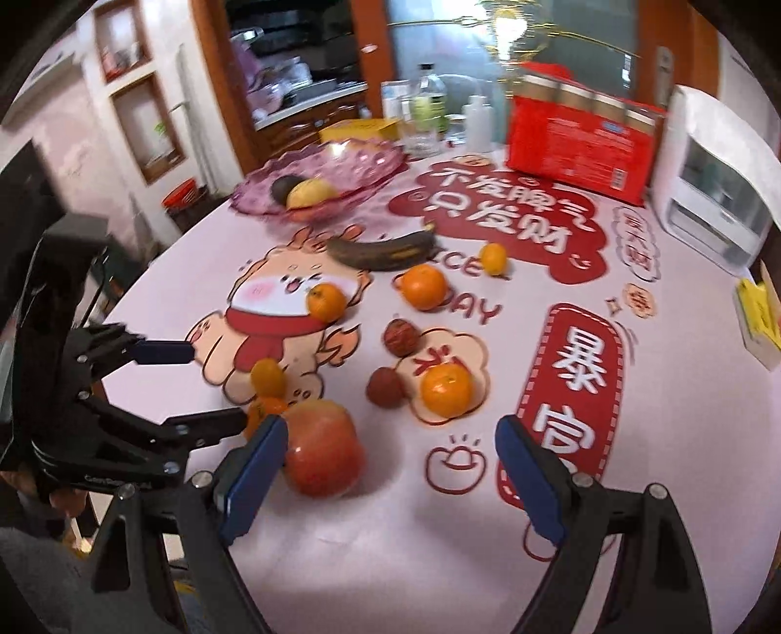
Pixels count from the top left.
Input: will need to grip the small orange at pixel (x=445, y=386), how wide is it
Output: Around 3.8 cm across.
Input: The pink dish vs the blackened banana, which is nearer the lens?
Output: It's the blackened banana.
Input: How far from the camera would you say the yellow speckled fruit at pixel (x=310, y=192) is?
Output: It's 34.8 cm away.
